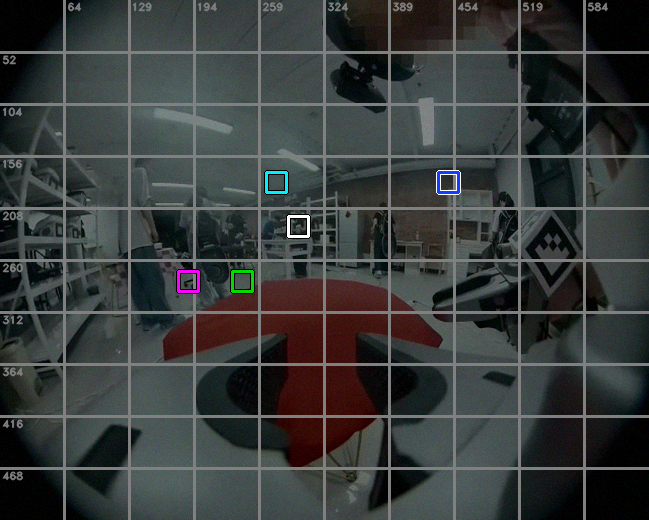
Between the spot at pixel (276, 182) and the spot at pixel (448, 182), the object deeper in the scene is the spot at pixel (276, 182).
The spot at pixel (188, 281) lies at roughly 2.41 metres from the camera.
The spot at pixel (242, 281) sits 2.89 metres from the camera.
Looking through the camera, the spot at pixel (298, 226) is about 2.95 metres away.
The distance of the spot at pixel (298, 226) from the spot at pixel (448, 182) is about 3.71 metres.
